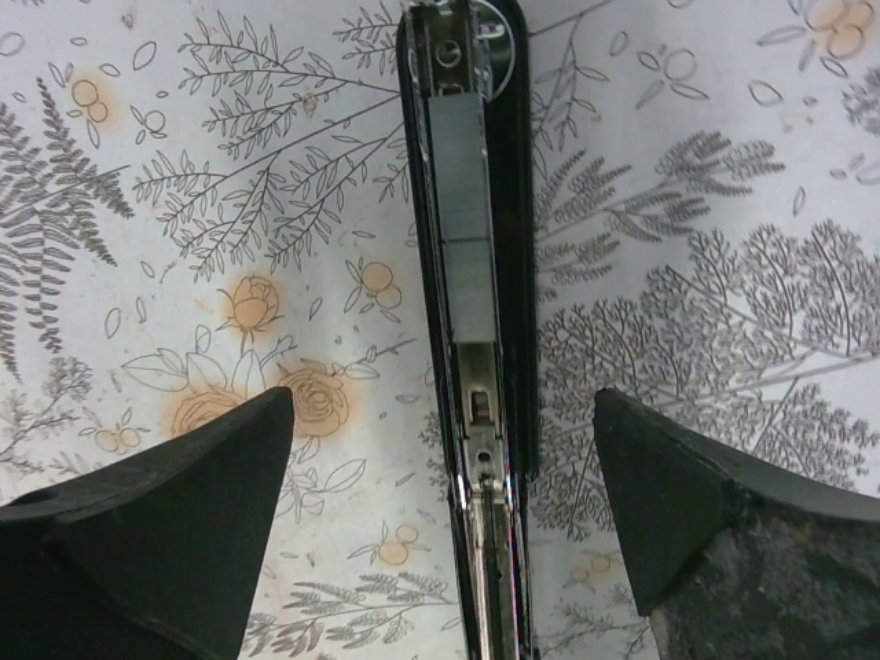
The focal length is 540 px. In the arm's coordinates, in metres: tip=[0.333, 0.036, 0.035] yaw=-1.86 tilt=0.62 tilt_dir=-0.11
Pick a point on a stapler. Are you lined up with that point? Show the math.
Stapler: at (462, 48)
Where the gripper would land if lowered straight down: (444, 398)
Gap right in the image ≈ 0.006 m
Gap up in the image ≈ 0.088 m
Image right, in the arm's axes = (cos(yaw), sin(yaw)) = (cos(-1.86), sin(-1.86)) = (-0.285, -0.958)
Image up, in the arm's axes = (-sin(yaw), cos(yaw)) = (0.958, -0.285)
Move = gap right × image right + gap up × image up = 0.006 × (-0.285, -0.958) + 0.088 × (0.958, -0.285) = (0.083, -0.031) m
Goal = tip + move = (0.333, 0.036) + (0.083, -0.031) = (0.416, 0.005) m
Distance to move = √(0.083² + (-0.031)²) = 0.089 m
Lined up (within 0.02 m)? 0.089 ≥ 0.02, so no
